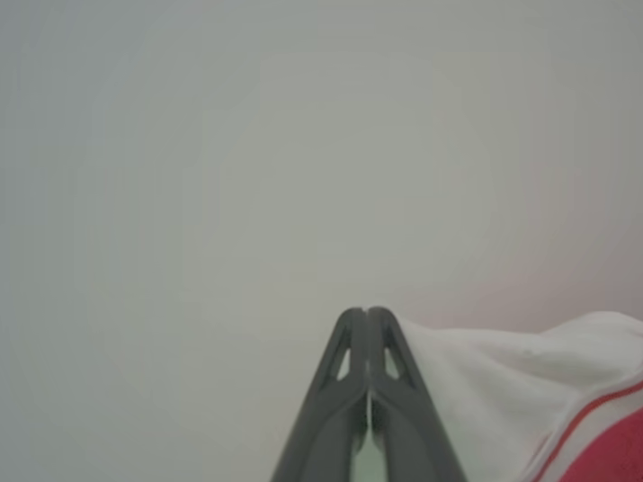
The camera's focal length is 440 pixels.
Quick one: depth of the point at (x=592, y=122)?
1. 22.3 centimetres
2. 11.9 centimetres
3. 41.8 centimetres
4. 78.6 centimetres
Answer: 1
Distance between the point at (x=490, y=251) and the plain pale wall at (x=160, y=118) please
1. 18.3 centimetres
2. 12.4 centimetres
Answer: 1
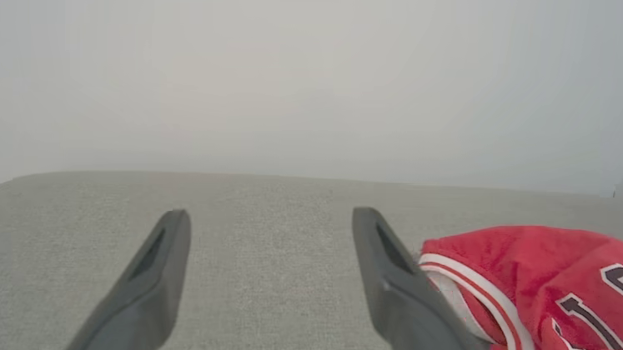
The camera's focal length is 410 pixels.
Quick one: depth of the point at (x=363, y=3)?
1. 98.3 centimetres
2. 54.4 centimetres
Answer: 2
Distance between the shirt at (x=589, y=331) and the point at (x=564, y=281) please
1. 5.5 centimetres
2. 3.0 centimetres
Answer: 2
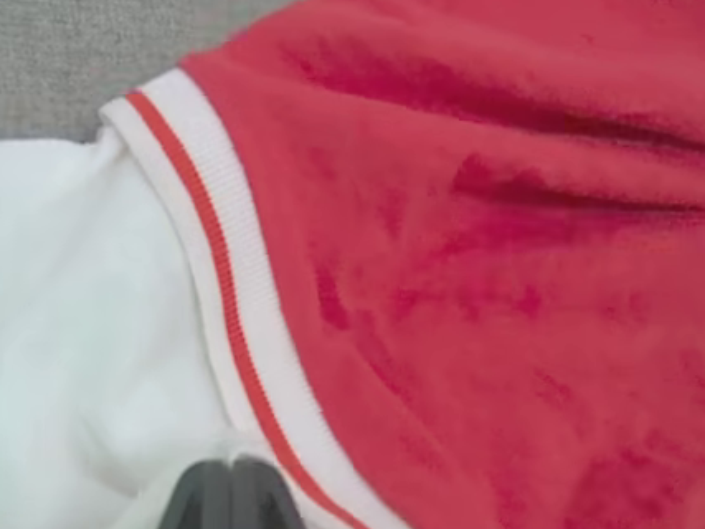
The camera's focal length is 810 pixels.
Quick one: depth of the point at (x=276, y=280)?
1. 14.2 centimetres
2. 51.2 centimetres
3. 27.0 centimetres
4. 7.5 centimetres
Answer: 1
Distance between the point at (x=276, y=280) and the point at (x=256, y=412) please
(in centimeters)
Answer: 2.4 centimetres
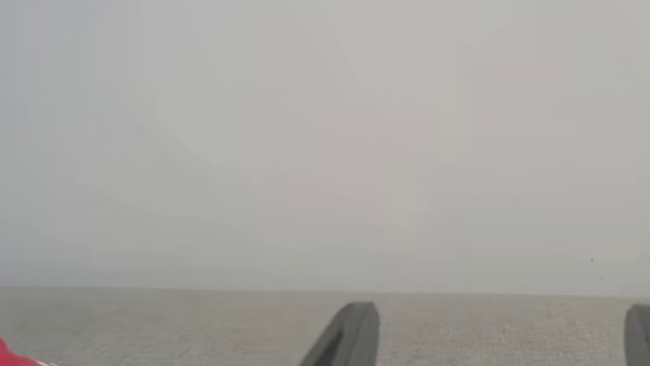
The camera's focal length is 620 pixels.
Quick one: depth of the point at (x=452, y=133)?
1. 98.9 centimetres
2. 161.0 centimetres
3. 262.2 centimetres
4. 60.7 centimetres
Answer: 4
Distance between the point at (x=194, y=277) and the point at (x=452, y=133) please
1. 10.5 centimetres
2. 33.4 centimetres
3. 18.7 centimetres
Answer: 2
